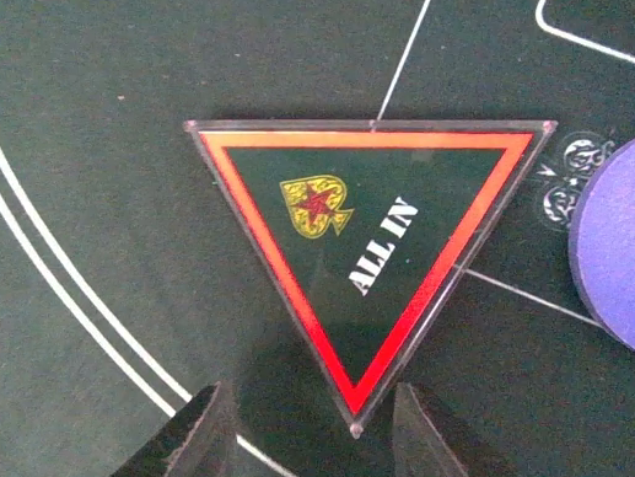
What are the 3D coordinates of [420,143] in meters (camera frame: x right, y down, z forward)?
(0.020, -0.019, 0.094)

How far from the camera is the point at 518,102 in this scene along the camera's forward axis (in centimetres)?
9.6

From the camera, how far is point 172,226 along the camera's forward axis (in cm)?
10.3

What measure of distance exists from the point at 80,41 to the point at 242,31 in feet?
0.119

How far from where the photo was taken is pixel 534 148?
9.3 centimetres

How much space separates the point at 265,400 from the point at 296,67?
71 mm

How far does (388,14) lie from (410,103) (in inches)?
0.74

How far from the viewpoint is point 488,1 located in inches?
3.78

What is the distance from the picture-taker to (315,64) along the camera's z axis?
0.325 feet

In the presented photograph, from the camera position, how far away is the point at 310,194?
96 mm

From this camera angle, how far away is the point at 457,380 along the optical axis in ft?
0.326

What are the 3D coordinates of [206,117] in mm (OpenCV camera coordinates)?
(-24, -26, 101)

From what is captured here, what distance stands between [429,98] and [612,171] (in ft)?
0.122

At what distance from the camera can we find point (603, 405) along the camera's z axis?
0.097m

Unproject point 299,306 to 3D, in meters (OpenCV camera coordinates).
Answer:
(-0.004, 0.014, 0.100)

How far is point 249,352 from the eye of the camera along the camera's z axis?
4.04 inches

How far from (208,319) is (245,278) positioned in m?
0.012
